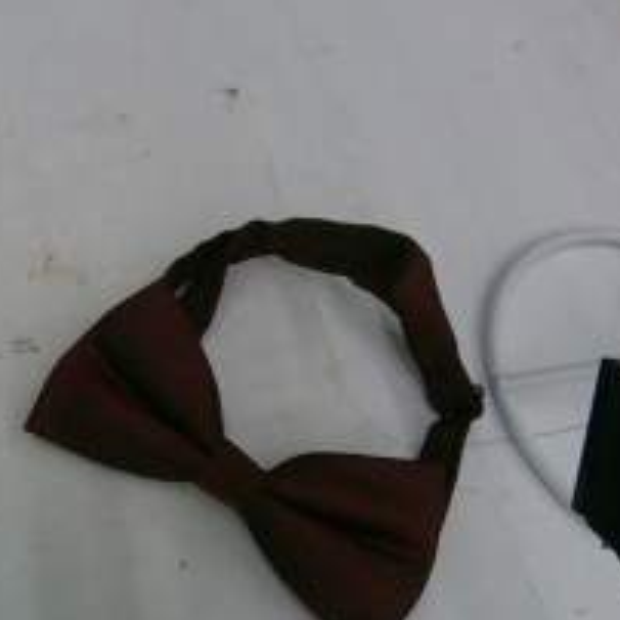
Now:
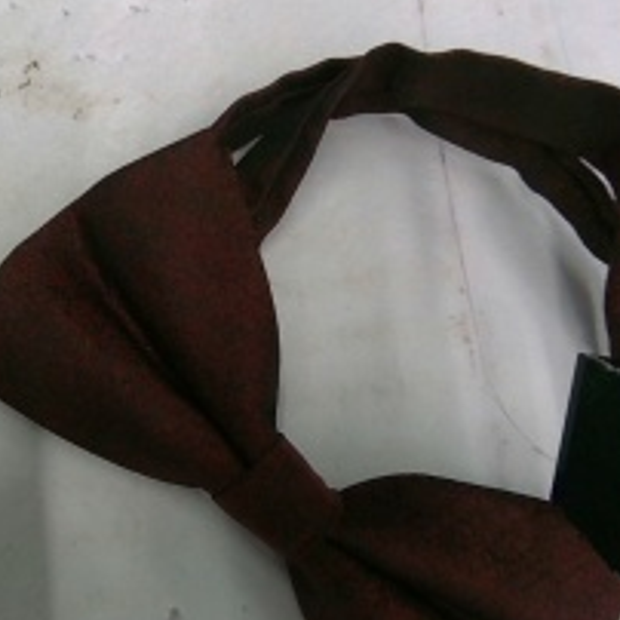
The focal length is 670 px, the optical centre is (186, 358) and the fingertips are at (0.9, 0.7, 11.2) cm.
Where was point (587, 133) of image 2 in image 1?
[373, 252]
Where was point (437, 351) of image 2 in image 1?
[317, 389]
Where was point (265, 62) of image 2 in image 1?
[187, 238]
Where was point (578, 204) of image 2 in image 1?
[382, 291]
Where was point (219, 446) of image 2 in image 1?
[191, 447]
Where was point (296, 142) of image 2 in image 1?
[212, 280]
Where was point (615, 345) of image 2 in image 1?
[420, 366]
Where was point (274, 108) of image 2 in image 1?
[197, 262]
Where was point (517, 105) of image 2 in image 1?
[332, 242]
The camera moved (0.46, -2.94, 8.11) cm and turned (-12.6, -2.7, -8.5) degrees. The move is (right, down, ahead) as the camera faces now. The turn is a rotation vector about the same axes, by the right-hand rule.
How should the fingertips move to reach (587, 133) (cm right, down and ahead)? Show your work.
In image 1: (373, 252)
Lens distortion: small
With the camera's turn undone = (373, 252) rotated by (12.6, 2.7, 8.5) degrees = (446, 125)
Disparity in x = 446 - 587 = -141 px
Pixels from centre = 446 - 186 = 260 px
Depth = (focal length × move right - pixels from centre × move ahead) / disparity = (670 × 0.46 - 260 × 8.11) / (-141) = (308.2 - 2108.6) / (-141) = -1800.4 / (-141) = 12.8 cm
Right of the camera = (x - centre x) × depth / focal length = (587 - 186) × 12.8 / 670 = 7.7 cm
Down from the camera = (y - centre y) × depth / focal length = (133 - 358) × 12.8 / 670 = -4.3 cm
From the fingertips = (right, down, depth) - fingertips = (7.7, -4.3, 12.8) - (0.9, 0.7, 11.2) = (6.8, -5.0, 1.6) cm
Between the fingers? no
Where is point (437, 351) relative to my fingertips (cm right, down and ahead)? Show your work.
In image 1: (317, 389)
Lens distortion: small
With the camera's turn undone = (317, 389) rotated by (12.6, 2.7, 8.5) degrees = (357, 263)
Disparity in y = 263 - 351 = -88 px
Pixels from centre = 263 - 358 = -95 px
Depth = (focal length × move down - pixels from centre × move ahead) / disparity = (670 × (-2.94) - (-95) × 8.11) / (-88) = (-1969.8 - (-770.45)) / (-88) = -1199.35 / (-88) = 13.6 cm
Right of the camera = (x - centre x) × depth / focal length = (437 - 186) × 13.6 / 670 = 5.1 cm
Down from the camera = (y - centre y) × depth / focal length = (351 - 358) × 13.6 / 670 = -0.1 cm
From the fingertips = (right, down, depth) - fingertips = (5.1, -0.1, 13.6) - (0.9, 0.7, 11.2) = (4.2, -0.8, 2.4) cm
Between the fingers? no
